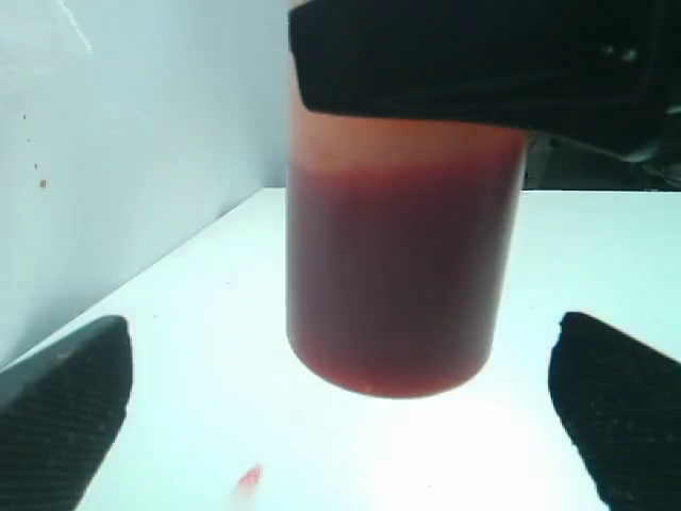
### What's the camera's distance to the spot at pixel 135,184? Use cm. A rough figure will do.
60

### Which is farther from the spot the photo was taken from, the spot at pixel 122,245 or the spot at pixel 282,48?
spot at pixel 282,48

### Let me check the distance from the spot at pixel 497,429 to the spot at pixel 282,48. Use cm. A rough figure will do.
63

